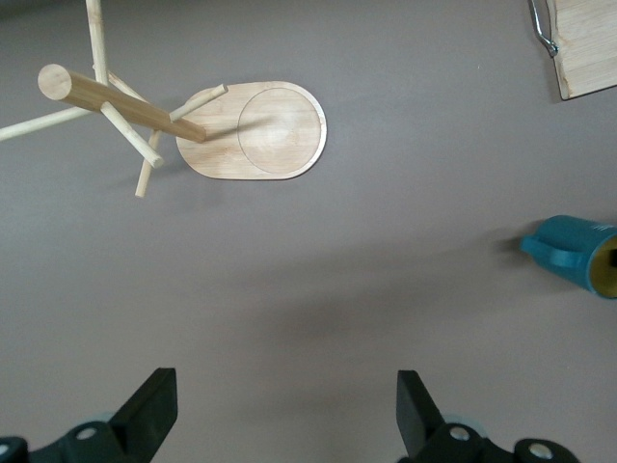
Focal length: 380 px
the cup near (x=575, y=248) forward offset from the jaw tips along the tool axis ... 27 centimetres
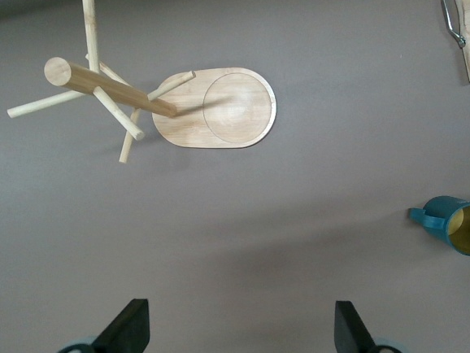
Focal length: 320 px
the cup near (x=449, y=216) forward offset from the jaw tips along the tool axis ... 30 centimetres
